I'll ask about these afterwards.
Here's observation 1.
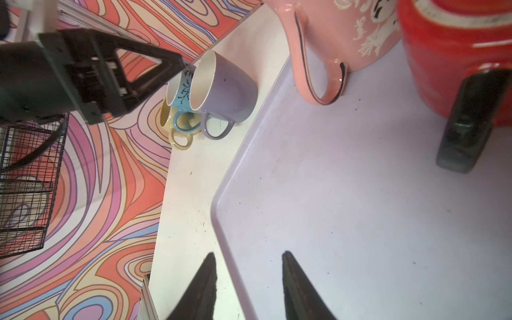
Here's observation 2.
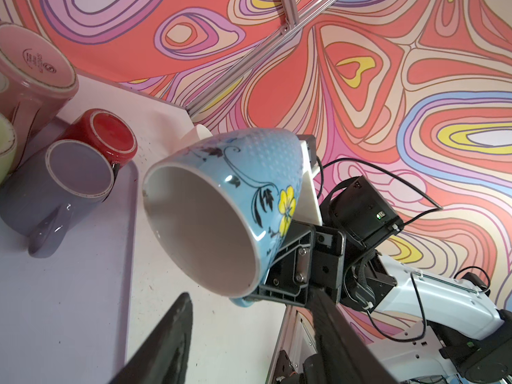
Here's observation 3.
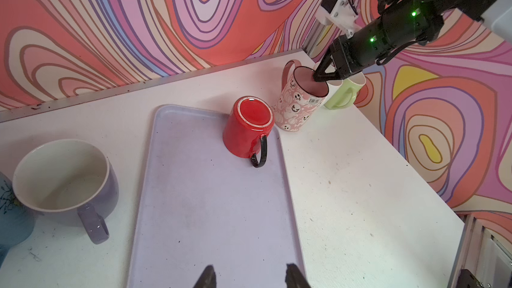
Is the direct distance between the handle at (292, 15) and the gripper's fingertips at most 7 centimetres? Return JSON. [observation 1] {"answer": false}
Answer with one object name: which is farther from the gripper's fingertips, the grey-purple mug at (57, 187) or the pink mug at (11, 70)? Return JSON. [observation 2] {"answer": "pink mug"}
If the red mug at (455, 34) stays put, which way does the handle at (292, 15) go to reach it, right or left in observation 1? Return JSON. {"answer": "right"}
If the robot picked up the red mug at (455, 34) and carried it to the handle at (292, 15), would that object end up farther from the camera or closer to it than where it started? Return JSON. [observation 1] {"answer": "farther"}
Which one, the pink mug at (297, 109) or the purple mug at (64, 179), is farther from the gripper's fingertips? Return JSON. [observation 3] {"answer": "pink mug"}
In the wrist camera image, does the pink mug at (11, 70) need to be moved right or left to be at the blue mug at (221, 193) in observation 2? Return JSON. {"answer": "right"}
